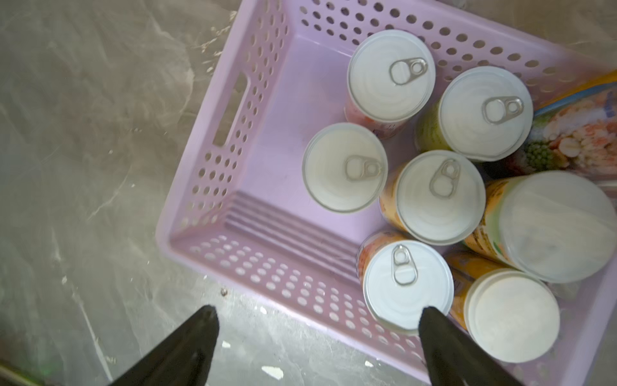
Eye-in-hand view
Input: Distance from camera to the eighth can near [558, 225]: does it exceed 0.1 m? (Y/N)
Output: Y
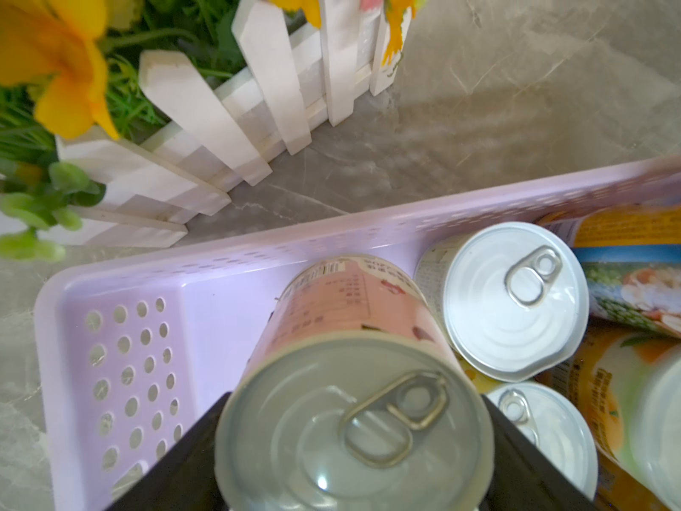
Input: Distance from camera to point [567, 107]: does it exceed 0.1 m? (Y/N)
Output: Y
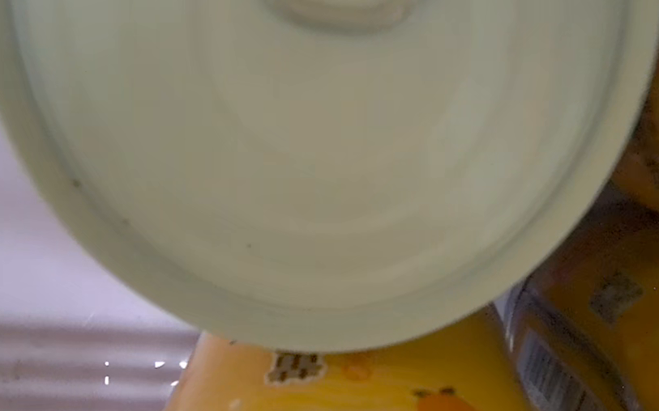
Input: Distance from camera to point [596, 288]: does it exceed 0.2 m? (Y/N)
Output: N
